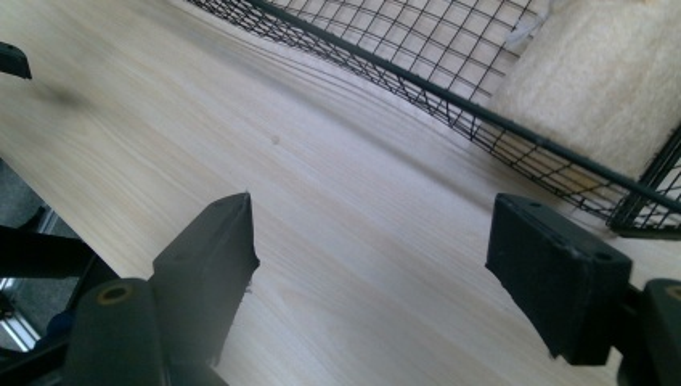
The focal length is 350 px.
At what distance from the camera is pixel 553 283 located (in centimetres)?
7.4

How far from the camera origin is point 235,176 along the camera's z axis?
244 millimetres

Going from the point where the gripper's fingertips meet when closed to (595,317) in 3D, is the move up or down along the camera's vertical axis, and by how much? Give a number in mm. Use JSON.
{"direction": "down", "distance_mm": 17}

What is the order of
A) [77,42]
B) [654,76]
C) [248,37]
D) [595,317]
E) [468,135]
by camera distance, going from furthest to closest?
[77,42], [248,37], [468,135], [654,76], [595,317]

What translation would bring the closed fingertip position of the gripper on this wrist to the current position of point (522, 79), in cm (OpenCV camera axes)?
(6.3, -5.1, 2.4)

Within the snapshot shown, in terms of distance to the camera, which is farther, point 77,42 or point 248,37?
point 77,42

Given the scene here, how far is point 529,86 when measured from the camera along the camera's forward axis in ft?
0.437

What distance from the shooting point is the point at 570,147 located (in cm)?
12.2

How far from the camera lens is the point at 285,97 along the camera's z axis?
0.782 feet

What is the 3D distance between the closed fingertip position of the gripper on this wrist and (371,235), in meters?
0.099

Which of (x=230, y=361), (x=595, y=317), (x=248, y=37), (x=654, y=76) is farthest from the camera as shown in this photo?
(x=248, y=37)

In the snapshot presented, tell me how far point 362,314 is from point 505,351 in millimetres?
78

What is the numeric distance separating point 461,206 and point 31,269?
0.543 m

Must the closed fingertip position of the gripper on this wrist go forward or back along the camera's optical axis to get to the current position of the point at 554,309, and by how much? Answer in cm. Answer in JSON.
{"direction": "back", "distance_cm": 3.9}

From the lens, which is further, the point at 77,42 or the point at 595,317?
the point at 77,42

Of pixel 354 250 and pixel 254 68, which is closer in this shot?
pixel 354 250

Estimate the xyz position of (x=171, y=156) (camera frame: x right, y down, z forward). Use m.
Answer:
(-0.128, -0.027, 0.264)

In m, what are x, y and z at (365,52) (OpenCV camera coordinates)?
(0.010, -0.055, 0.136)

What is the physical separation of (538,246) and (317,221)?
0.155m

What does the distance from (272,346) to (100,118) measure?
237mm

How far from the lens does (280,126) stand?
9.33 inches

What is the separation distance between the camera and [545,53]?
136 mm

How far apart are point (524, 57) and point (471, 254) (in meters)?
0.102

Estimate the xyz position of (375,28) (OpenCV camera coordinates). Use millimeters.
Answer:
(22, -105, 223)

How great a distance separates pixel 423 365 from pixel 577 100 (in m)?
0.151

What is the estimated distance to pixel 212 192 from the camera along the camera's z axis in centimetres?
24.8

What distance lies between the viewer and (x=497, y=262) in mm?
97
